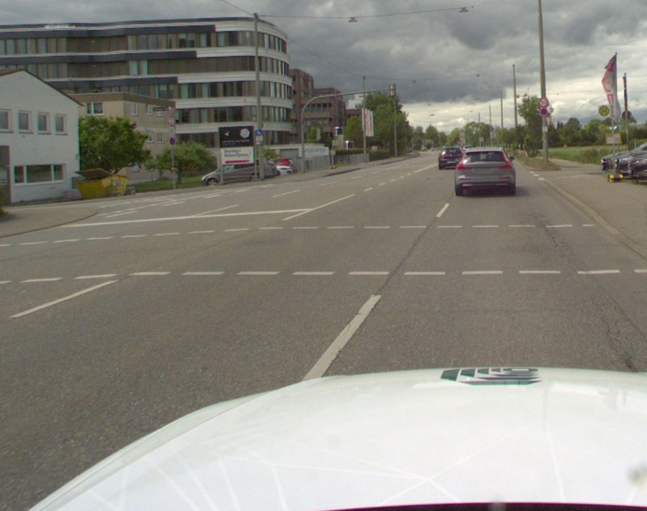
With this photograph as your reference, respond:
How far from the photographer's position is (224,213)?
17227mm

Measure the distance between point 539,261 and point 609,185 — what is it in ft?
35.9

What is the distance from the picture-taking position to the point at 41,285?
8.53m

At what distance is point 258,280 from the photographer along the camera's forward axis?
7603mm

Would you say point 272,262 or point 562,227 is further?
point 562,227

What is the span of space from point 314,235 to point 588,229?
4.91m

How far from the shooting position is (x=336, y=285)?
23.1 feet

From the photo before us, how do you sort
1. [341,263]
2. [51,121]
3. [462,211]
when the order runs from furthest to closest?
[51,121], [462,211], [341,263]

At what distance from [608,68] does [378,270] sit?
18.7 metres

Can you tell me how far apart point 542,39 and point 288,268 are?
29894 mm

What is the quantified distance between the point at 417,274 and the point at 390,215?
21.5ft

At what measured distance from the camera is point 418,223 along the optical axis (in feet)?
39.1

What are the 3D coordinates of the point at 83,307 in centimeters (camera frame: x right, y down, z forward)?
(-221, 44, 685)

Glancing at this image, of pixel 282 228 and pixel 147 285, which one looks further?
pixel 282 228

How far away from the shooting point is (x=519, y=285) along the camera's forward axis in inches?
247

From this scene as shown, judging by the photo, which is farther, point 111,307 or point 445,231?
point 445,231

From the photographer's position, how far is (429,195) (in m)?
18.7

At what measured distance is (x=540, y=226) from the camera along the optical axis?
10720mm

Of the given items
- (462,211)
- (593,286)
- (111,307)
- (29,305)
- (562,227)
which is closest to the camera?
(593,286)

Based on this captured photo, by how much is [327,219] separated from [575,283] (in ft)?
25.0

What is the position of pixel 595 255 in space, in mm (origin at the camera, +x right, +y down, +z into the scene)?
(3640, 88, 7519)

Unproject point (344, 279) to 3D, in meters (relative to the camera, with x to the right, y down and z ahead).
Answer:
(0.30, 0.27, 7.30)

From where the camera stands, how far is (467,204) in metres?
16.0
